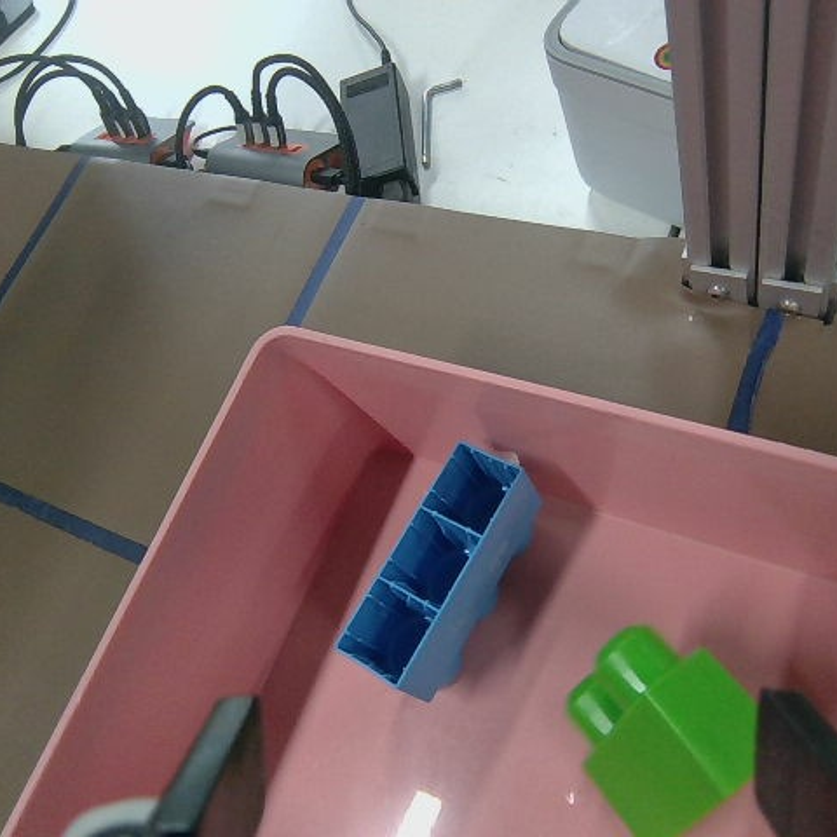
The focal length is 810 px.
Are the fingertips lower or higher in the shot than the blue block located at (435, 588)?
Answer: lower
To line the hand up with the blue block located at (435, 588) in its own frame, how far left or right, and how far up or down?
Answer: left: 0.016 meters, down: 0.032 meters
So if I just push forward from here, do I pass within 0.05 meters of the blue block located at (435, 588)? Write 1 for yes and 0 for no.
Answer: 1
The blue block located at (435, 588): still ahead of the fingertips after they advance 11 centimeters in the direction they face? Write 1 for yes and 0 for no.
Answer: 1
